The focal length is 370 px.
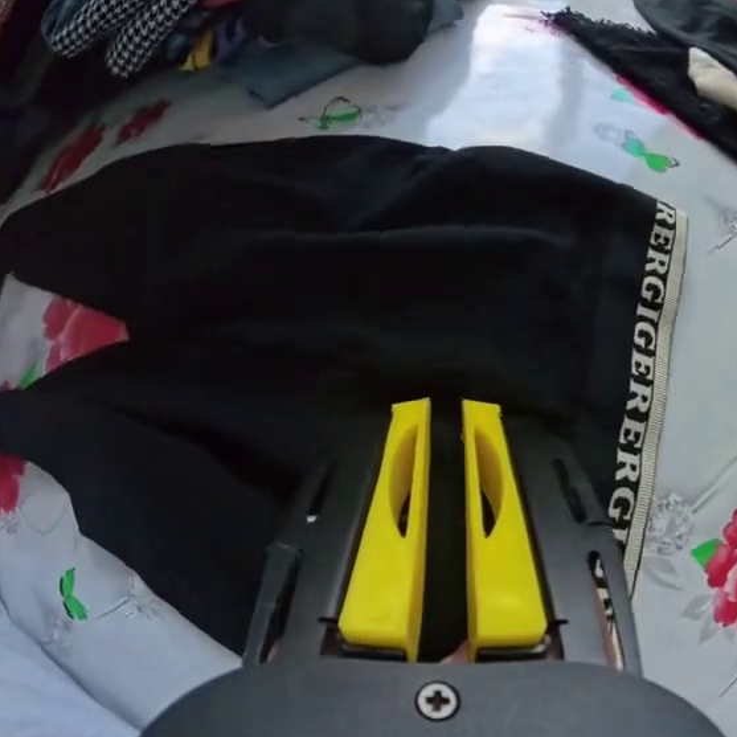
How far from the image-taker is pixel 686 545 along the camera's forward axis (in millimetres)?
141

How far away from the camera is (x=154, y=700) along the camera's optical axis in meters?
0.164

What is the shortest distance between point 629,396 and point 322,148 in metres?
0.280

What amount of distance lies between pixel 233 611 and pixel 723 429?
30.8cm

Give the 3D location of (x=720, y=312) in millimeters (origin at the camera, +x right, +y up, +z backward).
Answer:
(232, 46, -177)

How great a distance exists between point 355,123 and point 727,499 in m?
0.392

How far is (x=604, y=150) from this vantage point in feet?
0.777

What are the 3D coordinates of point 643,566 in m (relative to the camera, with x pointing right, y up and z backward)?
(0.146, -0.104, -0.144)

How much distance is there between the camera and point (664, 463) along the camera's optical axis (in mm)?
159

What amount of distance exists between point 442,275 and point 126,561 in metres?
0.266

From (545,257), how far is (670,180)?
164mm

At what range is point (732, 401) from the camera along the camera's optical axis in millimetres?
159

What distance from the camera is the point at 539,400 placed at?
0.178m

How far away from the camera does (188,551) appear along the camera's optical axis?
186mm

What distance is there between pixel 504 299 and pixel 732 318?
169mm

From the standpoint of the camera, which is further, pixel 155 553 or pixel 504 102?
pixel 504 102

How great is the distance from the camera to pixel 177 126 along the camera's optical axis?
1.200 ft

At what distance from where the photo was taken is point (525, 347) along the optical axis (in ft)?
0.619

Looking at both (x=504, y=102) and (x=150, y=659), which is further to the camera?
(x=504, y=102)

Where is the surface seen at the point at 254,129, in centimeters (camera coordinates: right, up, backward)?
(-11.6, 23.3, -32.0)

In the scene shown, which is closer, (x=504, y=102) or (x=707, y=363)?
(x=707, y=363)
